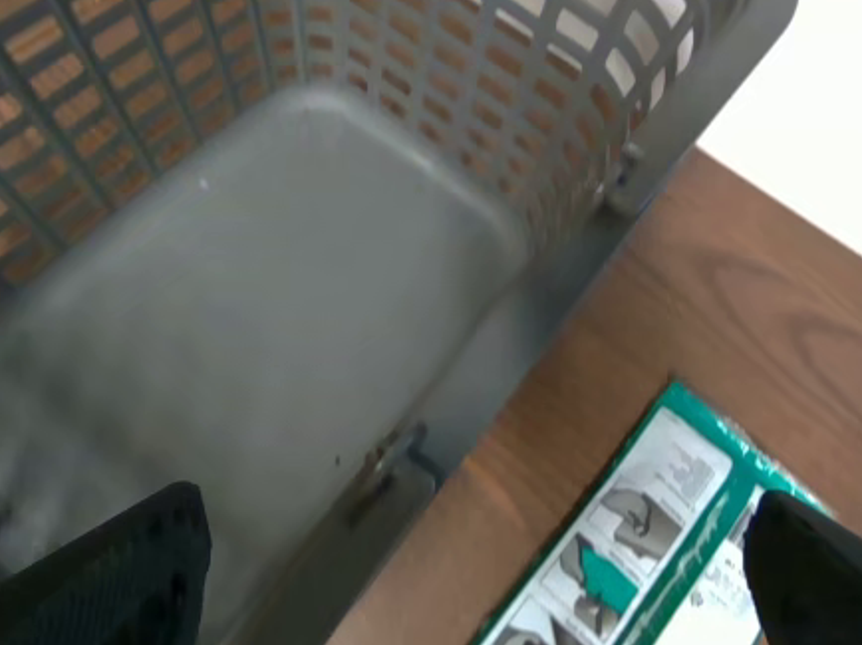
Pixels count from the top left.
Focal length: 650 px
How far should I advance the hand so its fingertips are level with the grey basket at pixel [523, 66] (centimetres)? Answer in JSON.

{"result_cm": 32.0}

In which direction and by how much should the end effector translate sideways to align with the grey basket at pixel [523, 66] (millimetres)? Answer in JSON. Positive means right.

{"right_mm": 23}

